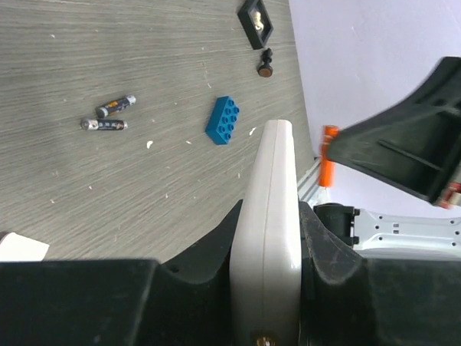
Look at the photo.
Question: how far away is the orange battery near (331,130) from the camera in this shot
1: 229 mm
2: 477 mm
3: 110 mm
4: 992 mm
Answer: 1

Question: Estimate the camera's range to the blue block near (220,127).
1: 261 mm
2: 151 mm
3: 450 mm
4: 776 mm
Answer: 3

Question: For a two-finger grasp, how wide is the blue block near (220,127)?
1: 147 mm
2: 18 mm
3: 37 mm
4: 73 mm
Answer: 3

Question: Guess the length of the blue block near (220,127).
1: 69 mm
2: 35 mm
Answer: 1

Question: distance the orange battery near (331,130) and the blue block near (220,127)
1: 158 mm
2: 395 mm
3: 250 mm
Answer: 3

